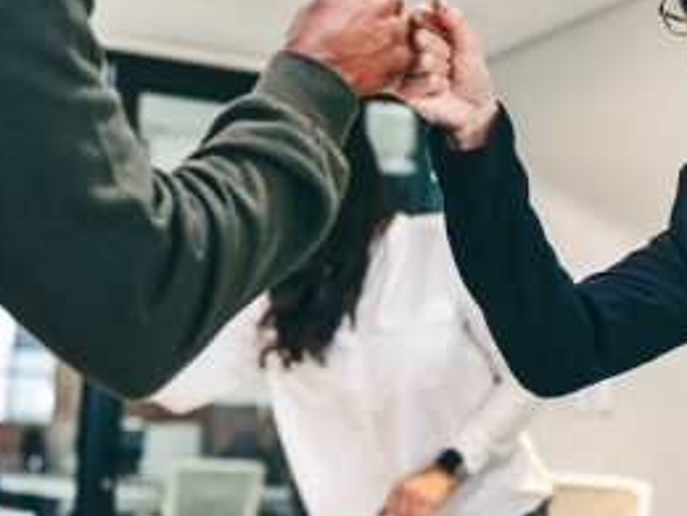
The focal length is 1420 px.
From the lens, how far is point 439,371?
280 cm

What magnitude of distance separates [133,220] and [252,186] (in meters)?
0.12

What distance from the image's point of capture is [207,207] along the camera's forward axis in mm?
974

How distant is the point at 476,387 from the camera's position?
2.81 m

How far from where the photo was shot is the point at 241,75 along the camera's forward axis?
6763 millimetres

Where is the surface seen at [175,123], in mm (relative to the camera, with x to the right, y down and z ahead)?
(-750, -616, 6658)

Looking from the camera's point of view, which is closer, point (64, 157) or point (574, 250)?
point (64, 157)

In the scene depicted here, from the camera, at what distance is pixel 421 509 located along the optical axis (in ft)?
8.25

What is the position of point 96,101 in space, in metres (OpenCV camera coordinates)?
(-0.15, -0.10, 0.92)

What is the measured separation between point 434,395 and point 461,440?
0.54 ft

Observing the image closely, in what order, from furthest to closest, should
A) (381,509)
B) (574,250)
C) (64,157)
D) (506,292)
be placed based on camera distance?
1. (574,250)
2. (381,509)
3. (506,292)
4. (64,157)

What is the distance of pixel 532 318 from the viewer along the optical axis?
1.43 meters

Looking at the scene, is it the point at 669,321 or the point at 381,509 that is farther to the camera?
the point at 381,509

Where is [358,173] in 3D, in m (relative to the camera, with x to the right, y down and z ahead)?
(0.03, -0.17, 2.87)

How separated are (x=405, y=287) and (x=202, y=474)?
386 centimetres

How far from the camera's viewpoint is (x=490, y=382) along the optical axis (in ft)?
9.20

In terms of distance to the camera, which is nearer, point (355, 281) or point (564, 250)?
point (355, 281)

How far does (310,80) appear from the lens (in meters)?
1.10

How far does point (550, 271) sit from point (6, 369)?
514cm

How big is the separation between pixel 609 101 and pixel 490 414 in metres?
3.24

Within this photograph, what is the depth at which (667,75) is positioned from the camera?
530 centimetres

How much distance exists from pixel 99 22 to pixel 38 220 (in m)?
5.46

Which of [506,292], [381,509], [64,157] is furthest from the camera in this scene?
[381,509]
